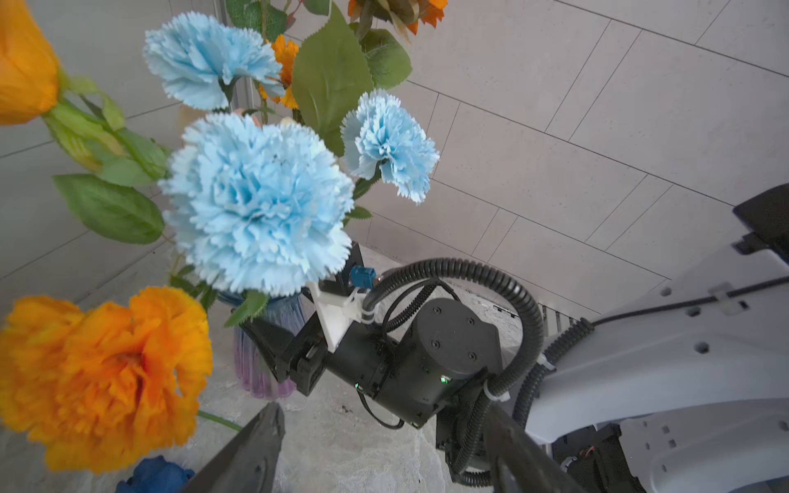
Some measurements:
(1) After spinning the image a full circle, would the orange daisy-like bloom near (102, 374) lie left or right of centre?
Solution: Left.
(2) To slide the orange daisy-like bloom to the horizontal centre of the photo, which way should it move, right or left?
Solution: Right.
